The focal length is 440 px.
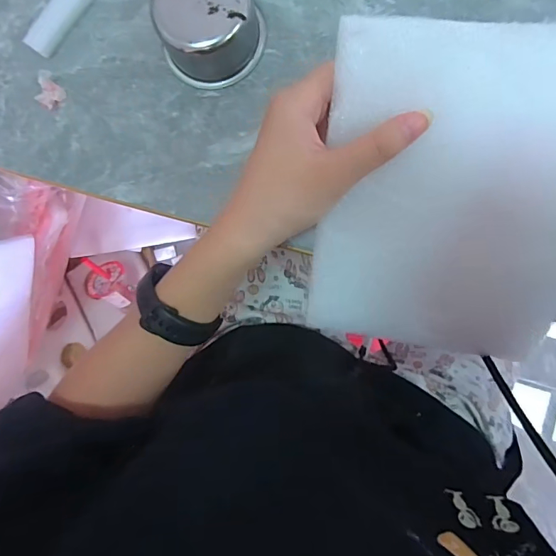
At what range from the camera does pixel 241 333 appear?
18.32 inches

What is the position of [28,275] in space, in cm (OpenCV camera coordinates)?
(-42.3, -0.5, 72.6)

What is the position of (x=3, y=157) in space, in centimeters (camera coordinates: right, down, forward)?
(-21.8, -9.5, 33.0)

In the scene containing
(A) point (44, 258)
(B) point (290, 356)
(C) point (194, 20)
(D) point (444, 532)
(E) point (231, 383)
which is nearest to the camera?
(C) point (194, 20)

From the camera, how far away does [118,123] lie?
1.058ft

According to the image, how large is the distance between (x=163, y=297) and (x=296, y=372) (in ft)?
0.538

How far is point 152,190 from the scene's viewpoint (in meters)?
0.323

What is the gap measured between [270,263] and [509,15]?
0.991ft

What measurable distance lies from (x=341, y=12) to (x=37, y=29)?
0.231m

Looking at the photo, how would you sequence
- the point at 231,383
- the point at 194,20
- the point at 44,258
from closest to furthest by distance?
the point at 194,20 < the point at 231,383 < the point at 44,258

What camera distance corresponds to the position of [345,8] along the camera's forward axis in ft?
1.011

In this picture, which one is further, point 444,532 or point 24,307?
point 24,307

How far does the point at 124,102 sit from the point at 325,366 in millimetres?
278

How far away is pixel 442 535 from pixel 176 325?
21.5 cm

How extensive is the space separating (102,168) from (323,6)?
0.206 metres

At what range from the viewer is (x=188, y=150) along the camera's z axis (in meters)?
0.320

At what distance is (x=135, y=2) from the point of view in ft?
1.044

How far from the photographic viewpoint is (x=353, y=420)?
363 millimetres

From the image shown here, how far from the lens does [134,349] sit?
0.297 meters

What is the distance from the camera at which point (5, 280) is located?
703 millimetres

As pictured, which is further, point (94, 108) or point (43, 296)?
point (43, 296)

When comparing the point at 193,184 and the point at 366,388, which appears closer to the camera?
the point at 193,184

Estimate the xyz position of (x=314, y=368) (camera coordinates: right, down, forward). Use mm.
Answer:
(32, 79, 395)
